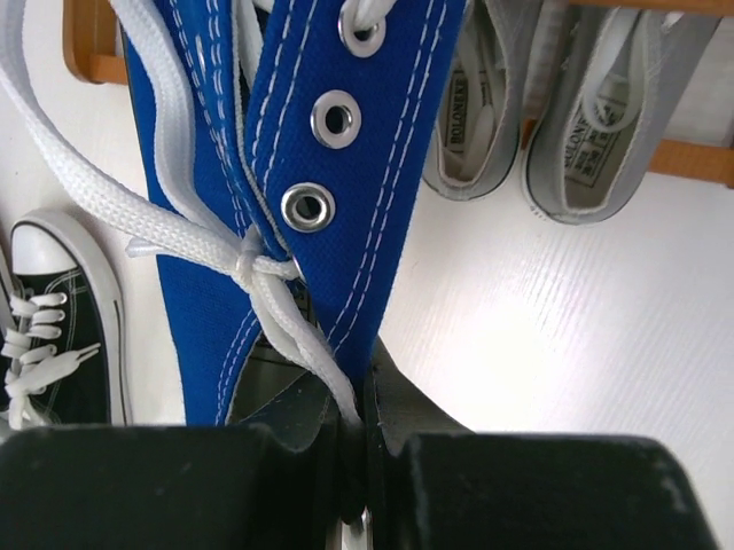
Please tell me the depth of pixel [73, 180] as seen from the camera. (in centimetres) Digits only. 8.4
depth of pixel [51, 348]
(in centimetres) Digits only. 39.2
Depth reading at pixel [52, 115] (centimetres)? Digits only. 40.5
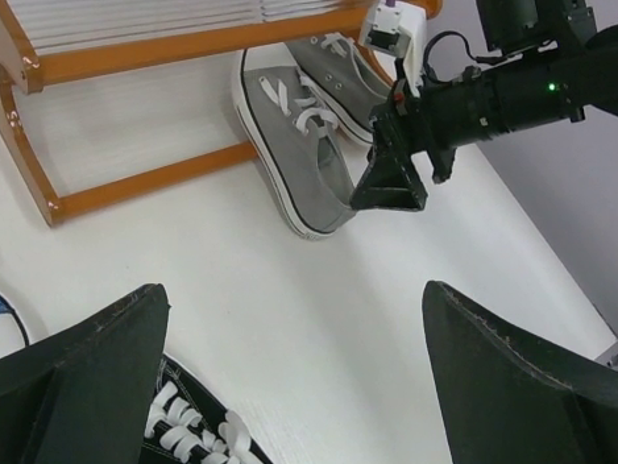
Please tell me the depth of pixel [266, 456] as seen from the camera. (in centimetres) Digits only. 42.0
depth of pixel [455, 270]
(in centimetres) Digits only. 65.1
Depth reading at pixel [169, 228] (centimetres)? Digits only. 52.1
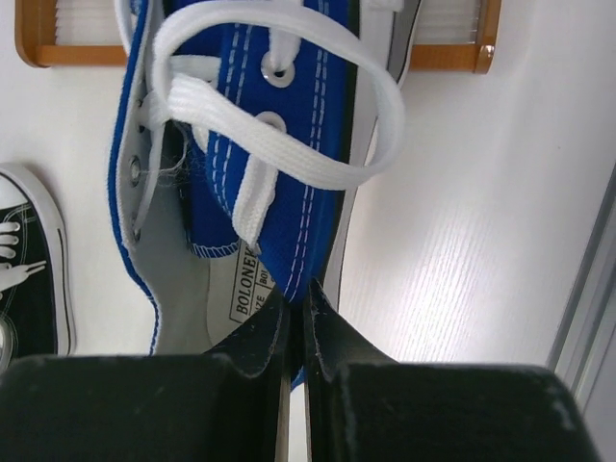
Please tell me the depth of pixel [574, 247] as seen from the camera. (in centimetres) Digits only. 32.6
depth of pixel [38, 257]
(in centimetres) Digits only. 43.8
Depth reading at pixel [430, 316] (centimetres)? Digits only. 36.1
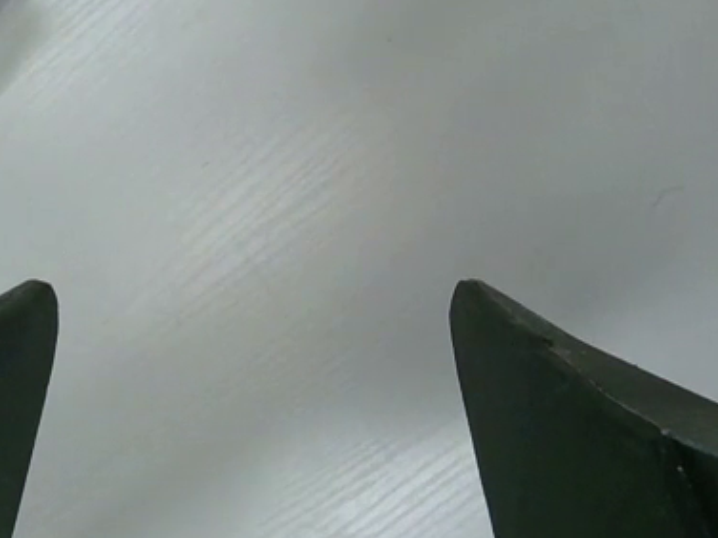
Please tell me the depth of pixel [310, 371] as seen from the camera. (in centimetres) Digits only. 30.5
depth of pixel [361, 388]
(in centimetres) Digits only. 30.2
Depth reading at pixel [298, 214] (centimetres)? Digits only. 30.1
